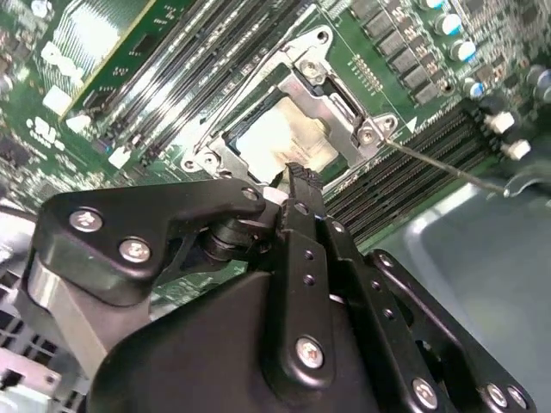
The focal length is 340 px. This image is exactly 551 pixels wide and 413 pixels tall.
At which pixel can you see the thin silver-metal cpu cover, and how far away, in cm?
(343, 129), 16.4 cm

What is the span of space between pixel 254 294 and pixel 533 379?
0.119 metres

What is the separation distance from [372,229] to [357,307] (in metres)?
0.133

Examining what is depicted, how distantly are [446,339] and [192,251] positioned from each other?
78 mm

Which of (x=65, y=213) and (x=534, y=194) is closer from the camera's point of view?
(x=65, y=213)

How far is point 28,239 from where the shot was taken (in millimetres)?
230

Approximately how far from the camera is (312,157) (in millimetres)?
181

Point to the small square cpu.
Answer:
(274, 142)

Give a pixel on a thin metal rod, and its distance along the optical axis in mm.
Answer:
(448, 169), 188 mm

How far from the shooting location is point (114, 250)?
0.065 metres

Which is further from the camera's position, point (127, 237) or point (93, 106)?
point (93, 106)

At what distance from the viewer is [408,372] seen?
0.069 meters

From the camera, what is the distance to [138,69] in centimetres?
15.7

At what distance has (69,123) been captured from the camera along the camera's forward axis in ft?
0.505

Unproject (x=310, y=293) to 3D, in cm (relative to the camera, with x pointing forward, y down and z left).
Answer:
(7.8, 2.0, -0.8)

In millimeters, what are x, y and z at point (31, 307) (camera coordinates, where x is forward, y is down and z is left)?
(74, 22, 53)

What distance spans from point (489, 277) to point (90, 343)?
6.62 inches

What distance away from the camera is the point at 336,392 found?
2.58 inches

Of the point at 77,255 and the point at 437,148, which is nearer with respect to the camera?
the point at 77,255

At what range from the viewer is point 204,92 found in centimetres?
16.7
